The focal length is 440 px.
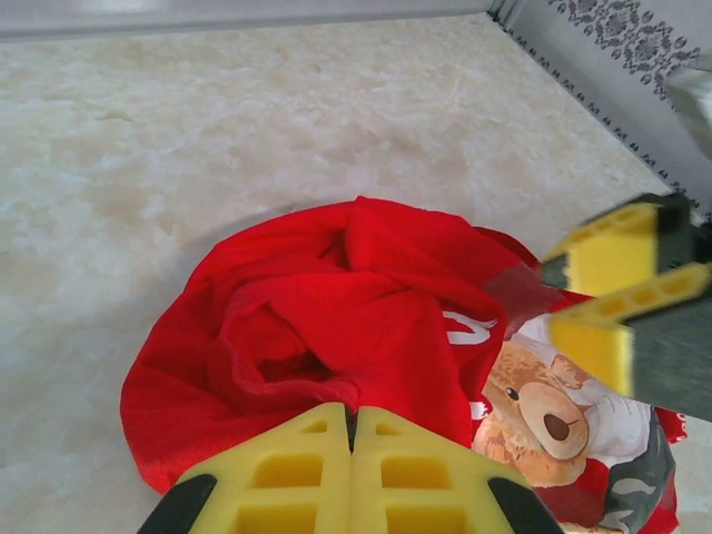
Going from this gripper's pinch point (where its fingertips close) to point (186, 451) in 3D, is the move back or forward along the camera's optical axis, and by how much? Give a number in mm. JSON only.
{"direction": "forward", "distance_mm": 97}

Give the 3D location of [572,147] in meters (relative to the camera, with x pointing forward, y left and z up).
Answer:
(0.556, -0.287, 0.158)

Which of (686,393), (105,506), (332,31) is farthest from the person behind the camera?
(332,31)

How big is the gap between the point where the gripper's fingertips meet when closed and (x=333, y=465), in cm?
2.7

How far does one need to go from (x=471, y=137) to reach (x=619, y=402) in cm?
33.1

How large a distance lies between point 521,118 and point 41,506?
59.9cm

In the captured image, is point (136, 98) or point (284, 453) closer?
point (284, 453)

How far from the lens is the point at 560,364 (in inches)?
11.45

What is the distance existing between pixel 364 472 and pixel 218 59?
1.606 ft

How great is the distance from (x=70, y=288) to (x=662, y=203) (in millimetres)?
355

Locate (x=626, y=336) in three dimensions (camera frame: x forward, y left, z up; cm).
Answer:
(16.1, -10.4, -2.5)

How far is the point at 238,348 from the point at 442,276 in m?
0.142

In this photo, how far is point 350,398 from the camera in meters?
0.222

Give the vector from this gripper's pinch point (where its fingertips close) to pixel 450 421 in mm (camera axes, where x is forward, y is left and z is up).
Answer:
(121, -49, -40)

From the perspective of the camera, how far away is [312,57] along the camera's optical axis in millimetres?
506

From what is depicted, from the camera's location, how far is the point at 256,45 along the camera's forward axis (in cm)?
49.1

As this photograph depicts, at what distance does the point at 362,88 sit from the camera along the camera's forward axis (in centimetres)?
50.1

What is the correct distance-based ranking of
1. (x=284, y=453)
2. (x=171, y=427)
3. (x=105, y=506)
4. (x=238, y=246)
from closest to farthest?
(x=284, y=453) → (x=171, y=427) → (x=105, y=506) → (x=238, y=246)

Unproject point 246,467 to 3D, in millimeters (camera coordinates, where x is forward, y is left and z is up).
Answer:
(67, 16, -30)

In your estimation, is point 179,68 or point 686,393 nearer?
point 686,393

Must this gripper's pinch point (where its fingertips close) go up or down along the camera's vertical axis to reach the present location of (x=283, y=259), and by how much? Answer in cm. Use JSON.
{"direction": "up", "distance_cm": 4.1}

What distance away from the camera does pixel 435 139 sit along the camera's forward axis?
487mm

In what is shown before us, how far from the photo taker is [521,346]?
288 millimetres

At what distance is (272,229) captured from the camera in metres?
0.296

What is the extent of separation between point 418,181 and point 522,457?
277 mm

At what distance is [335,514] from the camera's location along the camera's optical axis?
0.056 m

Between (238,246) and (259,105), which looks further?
(259,105)
